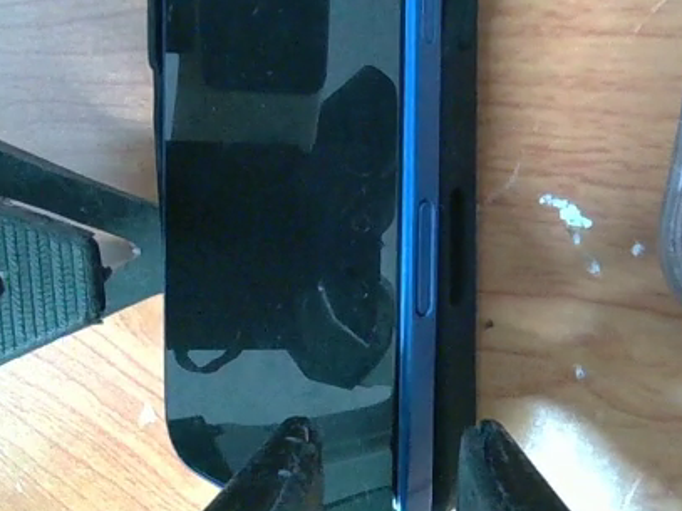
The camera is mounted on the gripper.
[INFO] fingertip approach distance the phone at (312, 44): 3.9 cm
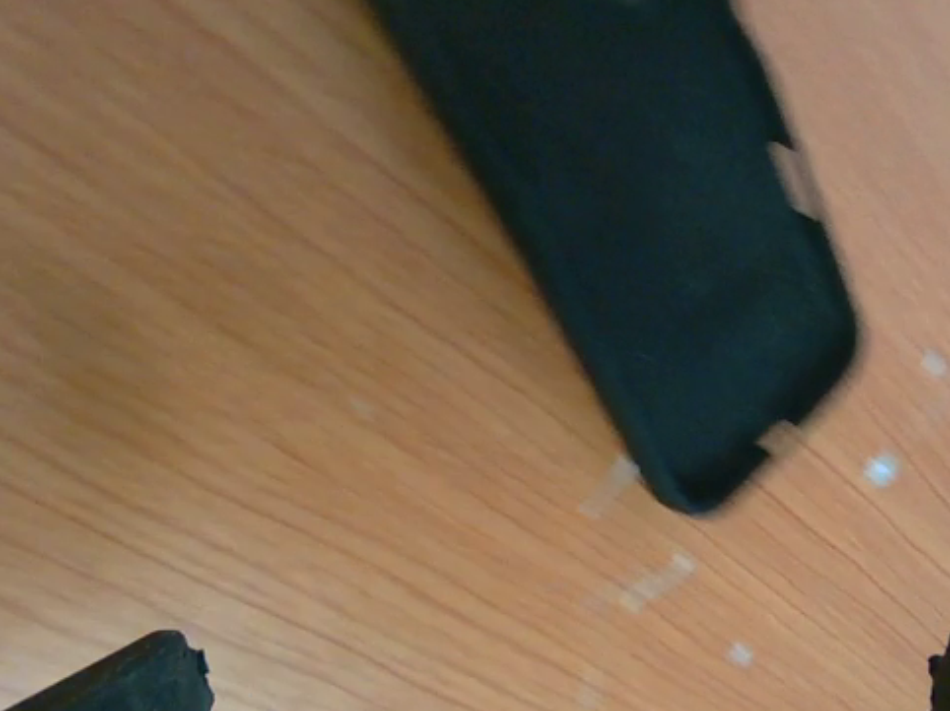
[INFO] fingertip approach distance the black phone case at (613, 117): 10.2 cm
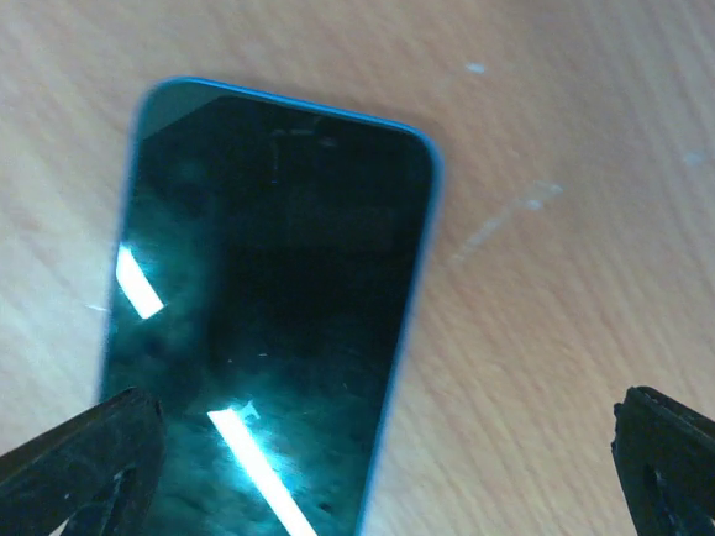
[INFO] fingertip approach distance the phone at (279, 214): 4.1 cm
